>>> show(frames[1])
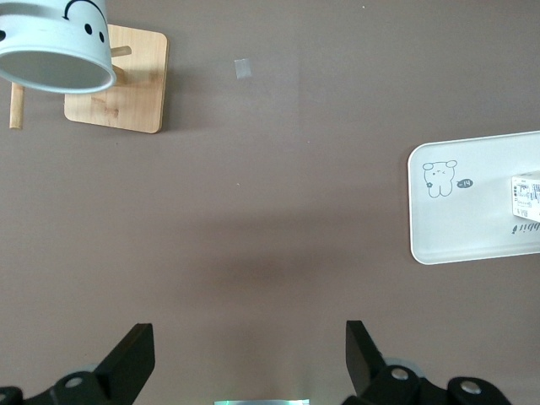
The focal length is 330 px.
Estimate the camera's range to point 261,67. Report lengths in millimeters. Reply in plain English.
From the look of it, point 261,67 is 539 millimeters from the camera.
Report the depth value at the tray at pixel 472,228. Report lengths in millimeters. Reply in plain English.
The distance between the lens and the tray at pixel 472,228 is 586 millimeters.
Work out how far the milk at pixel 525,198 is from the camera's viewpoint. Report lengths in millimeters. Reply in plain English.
The milk at pixel 525,198 appears at a camera distance of 550 millimeters.
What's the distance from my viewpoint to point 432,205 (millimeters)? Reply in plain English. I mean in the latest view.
The camera's distance to point 432,205 comes out to 578 millimeters.
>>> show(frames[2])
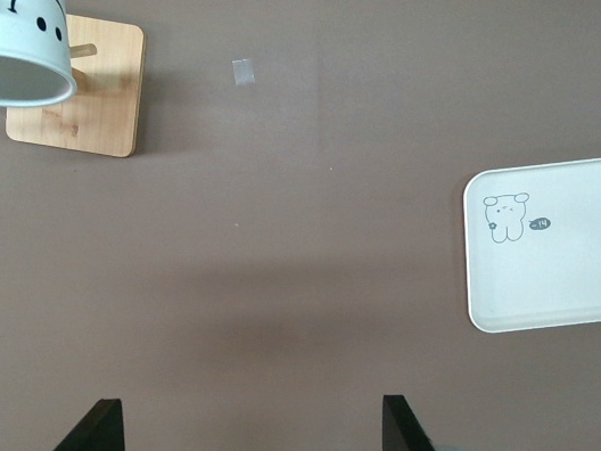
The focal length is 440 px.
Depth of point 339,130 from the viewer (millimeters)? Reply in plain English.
Measured from the camera, point 339,130 is 567 millimeters away.
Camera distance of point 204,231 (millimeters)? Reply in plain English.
In this image, the depth of point 204,231 is roughly 576 millimeters.
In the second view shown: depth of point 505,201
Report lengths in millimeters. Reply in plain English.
The distance between the lens and point 505,201 is 584 millimeters.
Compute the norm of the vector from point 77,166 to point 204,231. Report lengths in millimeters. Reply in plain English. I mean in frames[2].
The 3D distance between point 77,166 and point 204,231 comes to 183 millimeters.
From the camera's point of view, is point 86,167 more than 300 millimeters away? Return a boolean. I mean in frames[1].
true
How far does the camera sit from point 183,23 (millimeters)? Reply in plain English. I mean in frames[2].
Point 183,23 is at a depth of 543 millimeters.
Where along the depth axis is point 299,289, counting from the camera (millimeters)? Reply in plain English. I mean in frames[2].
Relative to the camera, point 299,289 sits at a depth of 590 millimeters.
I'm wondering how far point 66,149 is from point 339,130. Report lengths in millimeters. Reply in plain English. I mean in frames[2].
Going straight from point 339,130 to point 66,149 covers 351 millimeters.
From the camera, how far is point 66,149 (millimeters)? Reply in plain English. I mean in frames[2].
Point 66,149 is at a depth of 556 millimeters.
